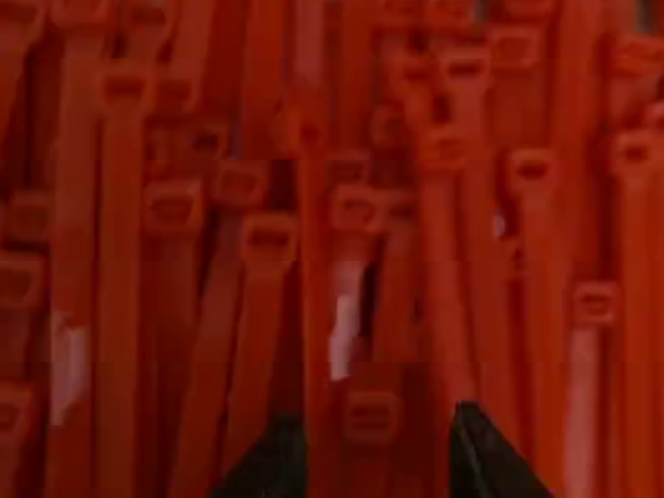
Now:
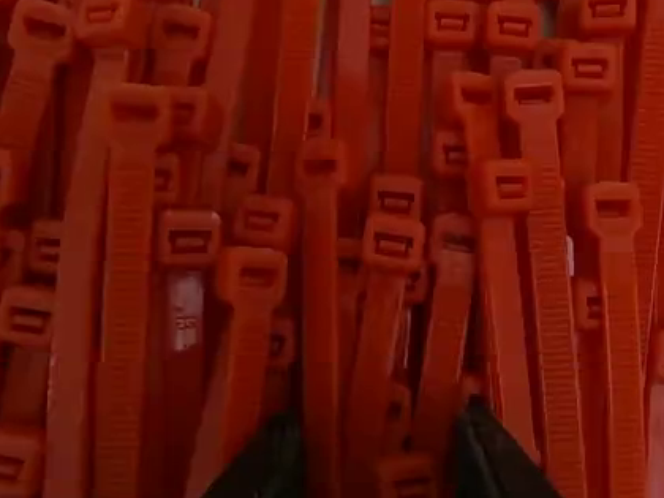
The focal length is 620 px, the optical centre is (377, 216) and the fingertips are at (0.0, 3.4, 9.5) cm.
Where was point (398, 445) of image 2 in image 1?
[358, 381]
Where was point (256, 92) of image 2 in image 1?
[222, 72]
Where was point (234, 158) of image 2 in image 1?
[203, 133]
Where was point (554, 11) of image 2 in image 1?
out of view
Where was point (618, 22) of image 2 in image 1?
[539, 8]
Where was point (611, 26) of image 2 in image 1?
[532, 11]
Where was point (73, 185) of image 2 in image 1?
[58, 159]
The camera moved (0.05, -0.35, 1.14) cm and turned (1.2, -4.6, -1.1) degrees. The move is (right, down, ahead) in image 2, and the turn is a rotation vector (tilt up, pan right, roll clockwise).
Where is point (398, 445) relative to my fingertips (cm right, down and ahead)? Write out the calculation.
Match in image 1: (358, 381)
Lens distortion: small
With the camera's turn undone = (358, 381) rotated by (-1.2, 4.6, 1.1) degrees = (405, 395)
Shift in y = 395 - 445 = -50 px
Pixels from centre = 395 - 216 = 179 px
Depth = (focal length * move down - pixels from centre * move ahead) / shift = (620 * (-0.35) - 179 * 1.14) / (-50) = (-217 - 204.06) / (-50) = -421.06 / (-50) = 8.4 cm
Right of the camera = (x - centre x) * depth / focal length = (398 - 377) * 8.4 / 620 = 0.3 cm
Down from the camera = (y - centre y) * depth / focal length = (445 - 216) * 8.4 / 620 = 3.1 cm
From the fingertips = (right, down, depth) - fingertips = (0.3, 3.1, 8.4) - (0.0, 3.4, 9.5) = (0.3, -0.3, -1.1) cm
Would closing now pinch that exact spot? yes
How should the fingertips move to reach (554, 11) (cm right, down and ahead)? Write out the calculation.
Match in image 1: out of view, so can't triangulate
Estimated depth ≈ 11.2 cm
Right of the camera = (x - centre x) * depth / focal length = (554 - 377) * 11.2 / 620 = 3.2 cm
Down from the camera = (y - centre y) * depth / focal length = (11 - 216) * 11.2 / 620 = -3.7 cm
From the fingertips = (right, down, depth) - fingertips = (3.2, -3.7, 11.2) - (0.0, 3.4, 9.5) = (3.2, -7.1, 1.7) cm
Would closing now pinch that exact spot? no
